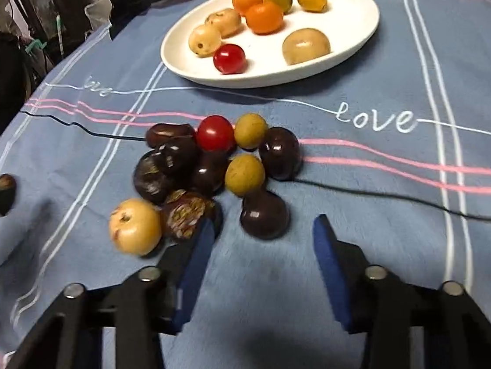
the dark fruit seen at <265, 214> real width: 3.2 cm.
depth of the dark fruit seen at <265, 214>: 15.1 cm.
